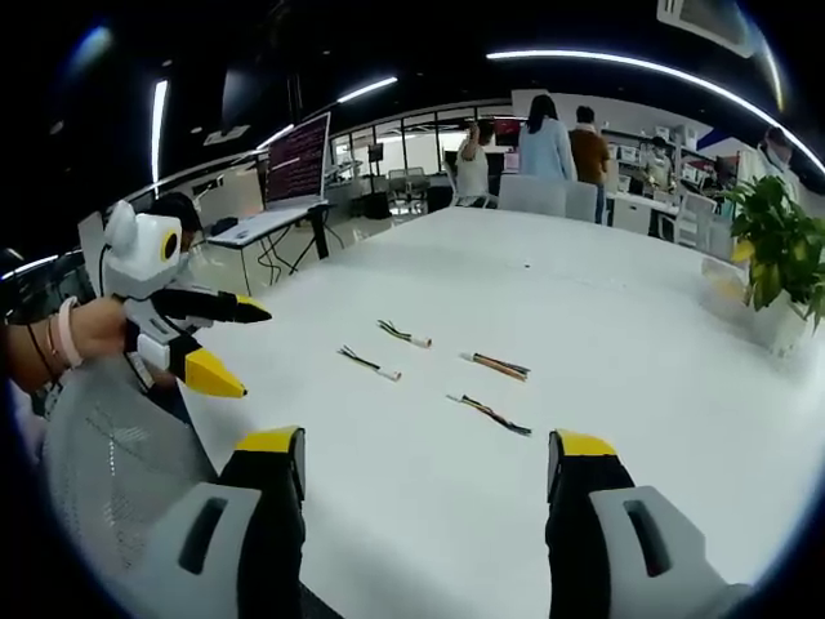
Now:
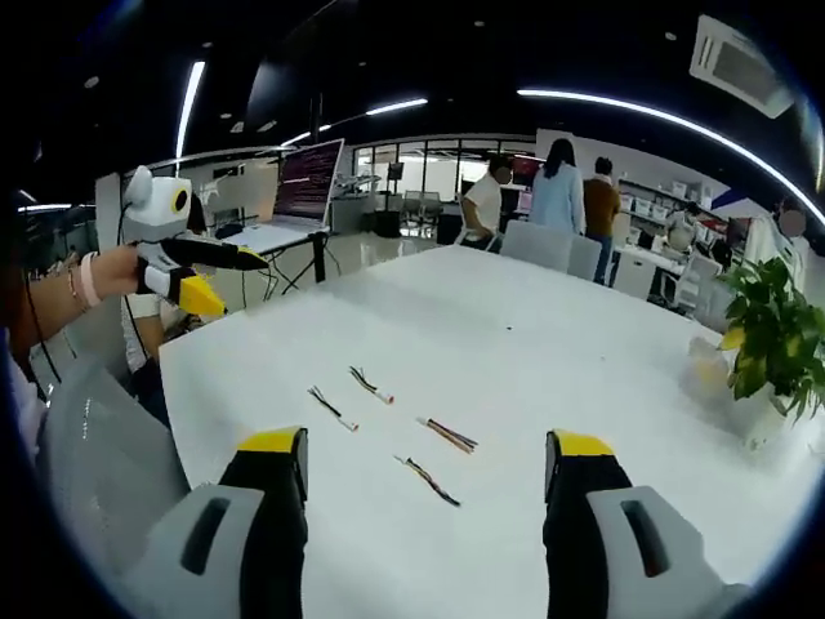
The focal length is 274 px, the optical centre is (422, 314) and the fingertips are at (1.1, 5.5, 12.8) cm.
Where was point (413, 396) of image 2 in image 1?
[450, 336]
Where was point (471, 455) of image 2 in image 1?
[525, 382]
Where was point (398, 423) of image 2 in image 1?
[442, 363]
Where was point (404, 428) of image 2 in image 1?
[449, 367]
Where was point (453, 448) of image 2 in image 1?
[505, 377]
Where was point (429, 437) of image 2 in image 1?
[479, 371]
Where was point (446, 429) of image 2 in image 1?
[495, 360]
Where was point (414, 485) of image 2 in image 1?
[474, 420]
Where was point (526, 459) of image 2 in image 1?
[581, 378]
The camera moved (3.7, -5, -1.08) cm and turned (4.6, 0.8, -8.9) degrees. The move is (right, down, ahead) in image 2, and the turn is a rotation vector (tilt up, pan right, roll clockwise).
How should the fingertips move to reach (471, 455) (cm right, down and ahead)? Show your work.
In image 1: (525, 382)
Lens distortion: large, but it mostly cancels out here
Without the rotation = (525, 382) rotated by (-4.6, -0.8, 8.9) degrees = (510, 421)
Parallax in x = 510 - 471 = 39 px
Pixels from centre = 510 - 422 = 88 px
Depth = (focal length · move right - pixels from centre · move ahead) / parallax = (274 · 3.7 - 88 · (-1.08)) / 39 = (1013.8 - (-95.04)) / 39 = 1108.84 / 39 = 28.4 cm
Right of the camera ≈ 5.6 cm
Down from the camera ≈ 16.4 cm
From the fingertips = (right, down, depth) - fingertips = (5.6, 16.4, 28.4) - (1.1, 5.5, 12.8) = (4.5, 10.9, 15.6) cm
Between the fingers? no
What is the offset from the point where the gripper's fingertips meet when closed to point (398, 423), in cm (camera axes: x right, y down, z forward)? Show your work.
In image 1: (442, 363)
Lens distortion: too large to triangulate
Depth ≈ 31.7 cm
Right of the camera ≈ -2.9 cm
Down from the camera ≈ 13.4 cm
From the fingertips = (right, down, depth) - fingertips = (-2.9, 13.4, 31.7) - (1.1, 5.5, 12.8) = (-4.0, 7.9, 18.9) cm
Between the fingers? no
